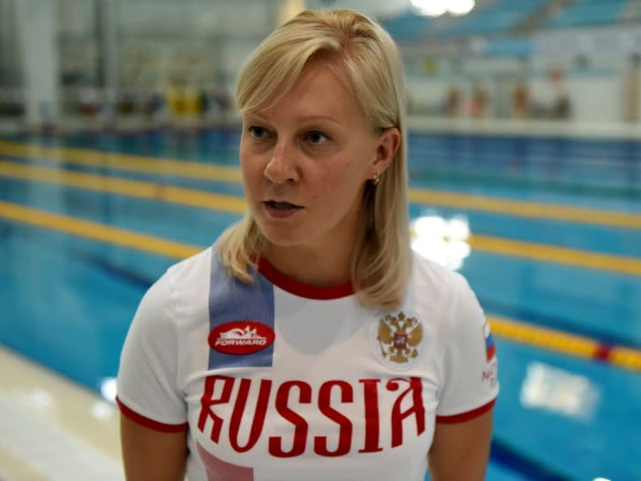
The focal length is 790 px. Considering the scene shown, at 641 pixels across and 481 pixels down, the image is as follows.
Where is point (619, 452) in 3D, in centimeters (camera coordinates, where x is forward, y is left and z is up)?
(325, -123, -87)

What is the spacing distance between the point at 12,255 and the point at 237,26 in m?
19.2

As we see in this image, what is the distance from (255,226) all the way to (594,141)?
49.0 feet

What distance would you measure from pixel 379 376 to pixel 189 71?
23.8m

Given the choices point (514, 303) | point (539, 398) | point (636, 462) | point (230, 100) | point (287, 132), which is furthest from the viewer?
point (230, 100)

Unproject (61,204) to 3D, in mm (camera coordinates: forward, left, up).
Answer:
(9296, 3052, 430)

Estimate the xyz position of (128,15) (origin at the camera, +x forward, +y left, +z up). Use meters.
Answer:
(23.25, 5.66, 6.63)

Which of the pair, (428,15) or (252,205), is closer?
(252,205)

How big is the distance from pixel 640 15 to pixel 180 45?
13.1 meters

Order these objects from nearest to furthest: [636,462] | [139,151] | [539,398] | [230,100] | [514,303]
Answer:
[636,462] < [539,398] < [514,303] < [139,151] < [230,100]

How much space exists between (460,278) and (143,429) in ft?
2.16

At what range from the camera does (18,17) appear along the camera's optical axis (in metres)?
20.9

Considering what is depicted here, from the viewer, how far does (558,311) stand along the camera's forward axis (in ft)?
16.5

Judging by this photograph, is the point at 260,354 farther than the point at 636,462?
No

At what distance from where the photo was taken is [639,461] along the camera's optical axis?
3166mm

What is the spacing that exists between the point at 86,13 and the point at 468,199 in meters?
16.8

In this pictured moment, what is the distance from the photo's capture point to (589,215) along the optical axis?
26.7ft

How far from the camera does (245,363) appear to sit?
53.6 inches

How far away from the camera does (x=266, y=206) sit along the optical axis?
4.34 ft

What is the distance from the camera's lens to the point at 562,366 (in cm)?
412

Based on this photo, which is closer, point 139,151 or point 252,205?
point 252,205

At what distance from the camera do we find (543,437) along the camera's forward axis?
3.36 meters

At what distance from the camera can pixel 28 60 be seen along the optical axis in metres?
19.4
